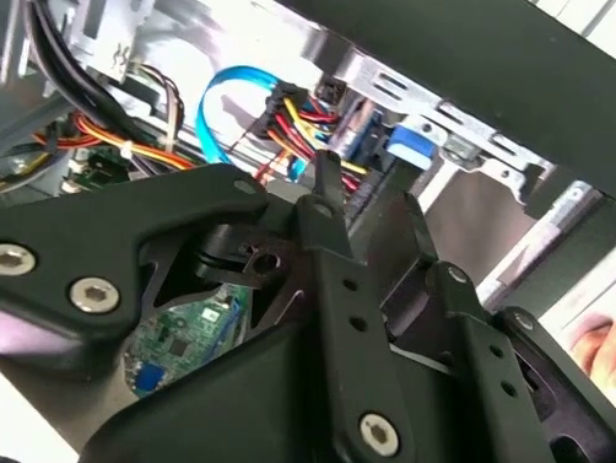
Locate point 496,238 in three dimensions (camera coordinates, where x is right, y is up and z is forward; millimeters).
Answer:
(94, -4, 239)

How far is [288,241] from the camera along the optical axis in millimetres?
114

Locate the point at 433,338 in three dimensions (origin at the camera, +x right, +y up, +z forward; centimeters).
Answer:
(2.9, -2.5, 11.1)

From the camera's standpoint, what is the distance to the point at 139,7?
0.847 feet

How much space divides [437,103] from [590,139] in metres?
0.05

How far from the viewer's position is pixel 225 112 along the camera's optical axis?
1.133 ft

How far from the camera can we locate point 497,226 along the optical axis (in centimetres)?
24.3

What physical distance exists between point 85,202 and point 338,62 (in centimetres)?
9.8

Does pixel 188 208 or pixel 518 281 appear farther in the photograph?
pixel 518 281

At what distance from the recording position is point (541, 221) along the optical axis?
0.18 meters

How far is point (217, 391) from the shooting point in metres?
0.07

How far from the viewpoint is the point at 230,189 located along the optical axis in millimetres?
109

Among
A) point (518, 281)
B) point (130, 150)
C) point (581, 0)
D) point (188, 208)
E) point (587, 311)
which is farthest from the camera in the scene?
point (587, 311)

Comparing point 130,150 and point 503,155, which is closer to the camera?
point 503,155

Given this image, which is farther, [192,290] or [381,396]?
[192,290]

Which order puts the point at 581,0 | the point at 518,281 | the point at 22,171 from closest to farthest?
the point at 518,281 < the point at 581,0 < the point at 22,171

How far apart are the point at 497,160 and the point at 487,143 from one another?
16 mm

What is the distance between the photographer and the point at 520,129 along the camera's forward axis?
0.510ft

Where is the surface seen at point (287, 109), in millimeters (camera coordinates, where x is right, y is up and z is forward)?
(-8, 47, 187)

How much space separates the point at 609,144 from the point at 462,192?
0.527 ft

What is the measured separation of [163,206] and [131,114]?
279mm

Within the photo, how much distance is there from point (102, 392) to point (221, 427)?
20mm

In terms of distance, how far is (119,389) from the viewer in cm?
7.3
